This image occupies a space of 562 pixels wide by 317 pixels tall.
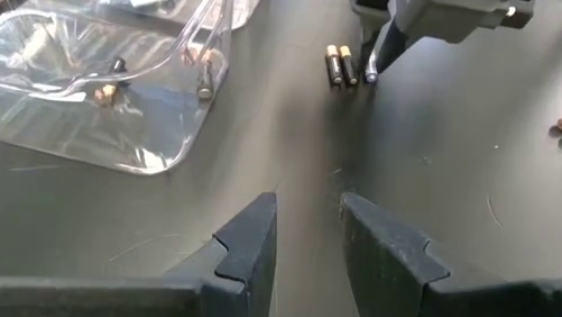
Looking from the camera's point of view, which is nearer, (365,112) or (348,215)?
(348,215)

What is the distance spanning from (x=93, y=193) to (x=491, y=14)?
0.912 ft

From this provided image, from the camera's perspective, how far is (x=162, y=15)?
0.360m

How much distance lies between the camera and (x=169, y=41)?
0.339m

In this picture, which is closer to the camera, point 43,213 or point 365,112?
point 43,213

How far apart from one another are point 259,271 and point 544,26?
47.7cm

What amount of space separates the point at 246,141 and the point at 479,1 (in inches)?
6.96

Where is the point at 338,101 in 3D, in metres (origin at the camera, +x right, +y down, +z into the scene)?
(0.049, -0.049, 0.314)

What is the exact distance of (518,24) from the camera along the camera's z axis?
26.5 cm

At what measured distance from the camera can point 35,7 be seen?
35.2cm

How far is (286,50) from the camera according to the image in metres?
0.346

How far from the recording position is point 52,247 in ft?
0.737

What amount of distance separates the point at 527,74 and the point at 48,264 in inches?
17.05

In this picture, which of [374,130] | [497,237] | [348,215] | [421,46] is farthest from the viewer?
[421,46]

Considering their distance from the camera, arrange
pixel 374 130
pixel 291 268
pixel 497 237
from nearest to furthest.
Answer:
pixel 291 268 < pixel 497 237 < pixel 374 130

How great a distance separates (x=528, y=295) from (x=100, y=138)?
287 mm

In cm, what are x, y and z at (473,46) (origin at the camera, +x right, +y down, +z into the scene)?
(19.9, -11.5, 37.3)

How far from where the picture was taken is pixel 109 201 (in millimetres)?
245

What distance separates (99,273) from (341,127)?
0.663ft

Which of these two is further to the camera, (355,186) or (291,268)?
(355,186)

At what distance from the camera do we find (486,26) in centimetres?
21.8

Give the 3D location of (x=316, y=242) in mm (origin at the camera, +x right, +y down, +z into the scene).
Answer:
(23, 55, 242)

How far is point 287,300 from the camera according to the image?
8.67 inches
